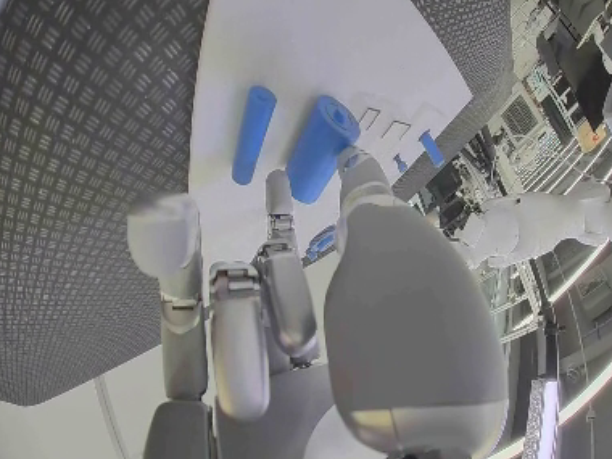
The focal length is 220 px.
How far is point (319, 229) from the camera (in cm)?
36.8
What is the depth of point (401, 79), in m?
0.157
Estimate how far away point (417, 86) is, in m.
0.177
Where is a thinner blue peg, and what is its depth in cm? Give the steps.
Position in the image: (255, 134)
Endpoints: (235, 181), (265, 87)
Size in pixels = √((265 − 235)² + (181 − 87)²) = 99 px
Physical size ≈ 4.8 cm
Distance = focal length × physical size ÷ size in pixels = 220 × 4.8 ÷ 99 = 10.7 cm
